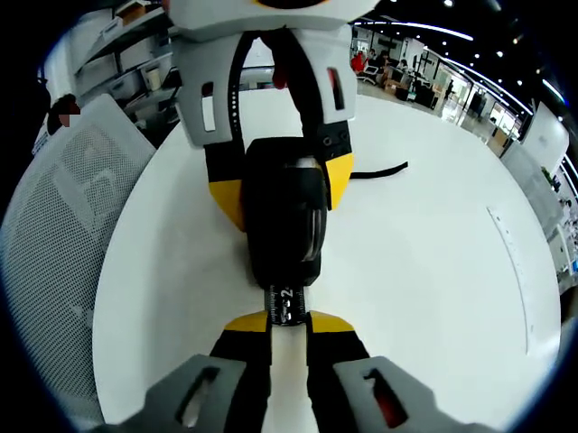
Which is the closer of the two, the case at (x=284, y=217) or the spot at (x=144, y=239)? Reply in plain English.
I'd say the case at (x=284, y=217).

For this photo, is the spot at (x=320, y=208) or the spot at (x=170, y=211) closer to the camera? Reply in plain English.
Should be the spot at (x=320, y=208).

Based on this photo, what's the distance between the spot at (x=340, y=134) and the case at (x=284, y=217) in cm? Reply in plain English.
About 6.5cm apart.

At what distance from the camera does the spot at (x=360, y=69) appear in cm? Reply in plain English.
329.9cm.

Report the depth value at the spot at (x=404, y=124). Answer in cm. Reply in plain English.
The spot at (x=404, y=124) sits about 35.1cm away.

Tell which is farther away: the spot at (x=262, y=113) or the spot at (x=340, y=134). Reply in plain English.
That would be the spot at (x=262, y=113).

How far off is the spot at (x=320, y=208) from the spot at (x=144, y=239) in cm? Reply in plain English.
Close to 17.9cm.

Estimate the real-world distance between the spot at (x=404, y=124) and the spot at (x=360, y=69). Answer in cm. Reply in plain English.
~481.3cm

